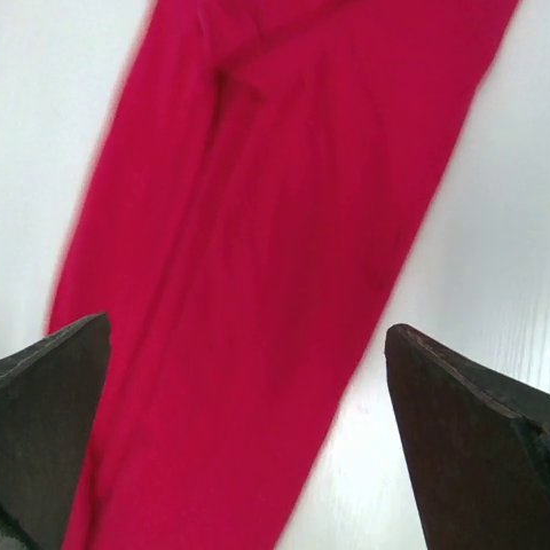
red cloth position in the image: (270, 228)
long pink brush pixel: Can't see any long pink brush
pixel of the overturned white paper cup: Not in the image
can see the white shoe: Nope
